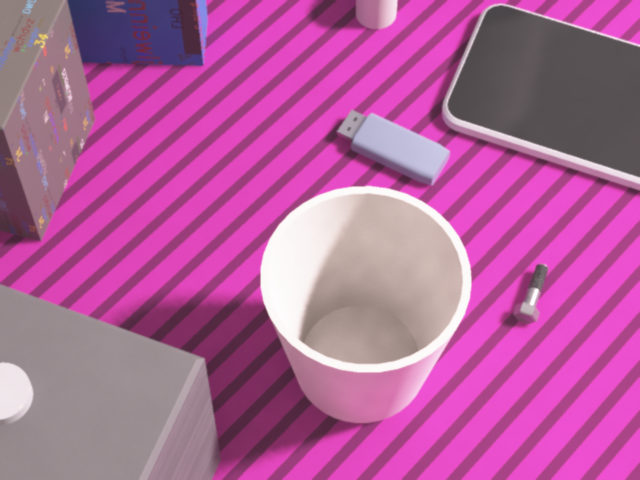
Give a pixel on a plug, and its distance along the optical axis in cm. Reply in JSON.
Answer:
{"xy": [394, 146], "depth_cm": 65.0}

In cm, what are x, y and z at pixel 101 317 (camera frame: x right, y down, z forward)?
(-9.5, 3.4, 61.6)

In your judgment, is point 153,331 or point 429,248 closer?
point 429,248

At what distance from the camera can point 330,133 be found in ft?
2.179

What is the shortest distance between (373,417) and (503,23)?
0.215m

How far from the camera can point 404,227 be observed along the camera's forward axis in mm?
567

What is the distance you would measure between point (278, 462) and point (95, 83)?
211mm

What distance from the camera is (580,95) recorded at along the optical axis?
2.182 feet

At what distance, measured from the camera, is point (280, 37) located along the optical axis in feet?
2.270

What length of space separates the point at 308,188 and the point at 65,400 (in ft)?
0.649

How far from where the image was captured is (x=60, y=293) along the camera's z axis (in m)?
0.622

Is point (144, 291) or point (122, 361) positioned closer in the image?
point (122, 361)

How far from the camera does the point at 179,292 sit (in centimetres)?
62.3

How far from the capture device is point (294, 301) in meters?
0.582

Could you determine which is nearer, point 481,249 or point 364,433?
point 364,433

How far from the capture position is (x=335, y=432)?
0.590m

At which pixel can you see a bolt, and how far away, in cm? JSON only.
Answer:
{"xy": [532, 296], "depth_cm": 61.3}

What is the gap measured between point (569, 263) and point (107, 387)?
235 mm

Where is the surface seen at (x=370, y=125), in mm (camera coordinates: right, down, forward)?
(23, -53, 656)
